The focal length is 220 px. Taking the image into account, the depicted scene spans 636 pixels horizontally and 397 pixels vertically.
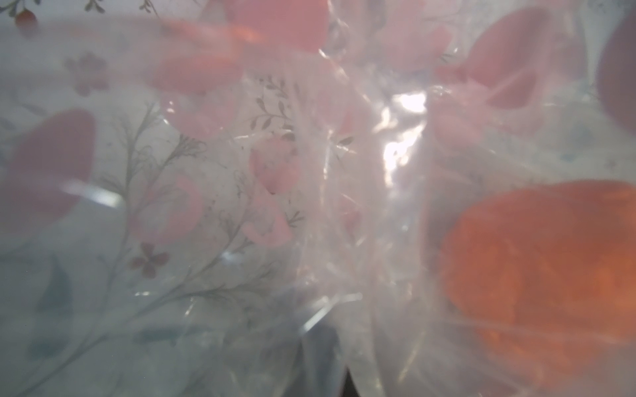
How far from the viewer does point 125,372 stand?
0.281ft

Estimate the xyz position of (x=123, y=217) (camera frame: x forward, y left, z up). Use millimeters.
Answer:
(92, 80, -8)

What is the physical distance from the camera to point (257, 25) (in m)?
0.110

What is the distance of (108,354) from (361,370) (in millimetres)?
102

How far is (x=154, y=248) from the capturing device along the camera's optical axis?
9.2cm

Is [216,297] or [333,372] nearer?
[333,372]

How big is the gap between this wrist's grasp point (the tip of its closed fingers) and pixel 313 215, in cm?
4.4

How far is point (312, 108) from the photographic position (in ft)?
0.363

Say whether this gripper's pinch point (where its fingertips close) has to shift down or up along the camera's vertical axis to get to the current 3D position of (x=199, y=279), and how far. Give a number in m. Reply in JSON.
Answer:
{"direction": "up", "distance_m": 0.018}

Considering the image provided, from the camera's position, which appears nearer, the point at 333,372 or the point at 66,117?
the point at 333,372

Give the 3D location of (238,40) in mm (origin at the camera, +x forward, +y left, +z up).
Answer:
(108, 38, 72)

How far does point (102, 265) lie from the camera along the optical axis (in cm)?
8.9

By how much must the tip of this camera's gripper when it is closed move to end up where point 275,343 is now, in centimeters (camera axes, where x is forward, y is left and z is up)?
(0.0, 1.8, -0.8)

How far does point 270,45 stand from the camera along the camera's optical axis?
0.362ft

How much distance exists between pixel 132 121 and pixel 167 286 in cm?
6.8

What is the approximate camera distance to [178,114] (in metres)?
0.100

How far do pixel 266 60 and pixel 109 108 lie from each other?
71 mm

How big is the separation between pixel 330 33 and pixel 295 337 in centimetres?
13.8

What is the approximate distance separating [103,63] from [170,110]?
3.3cm

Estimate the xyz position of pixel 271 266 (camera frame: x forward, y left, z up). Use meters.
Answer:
(0.099, 0.021, -0.029)

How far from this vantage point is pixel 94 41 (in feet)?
0.319

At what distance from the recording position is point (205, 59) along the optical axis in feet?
0.343

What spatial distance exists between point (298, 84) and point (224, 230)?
0.243 feet

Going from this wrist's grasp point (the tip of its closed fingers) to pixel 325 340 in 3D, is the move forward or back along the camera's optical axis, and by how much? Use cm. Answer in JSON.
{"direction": "back", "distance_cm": 1.7}

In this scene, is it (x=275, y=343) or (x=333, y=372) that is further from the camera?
(x=275, y=343)
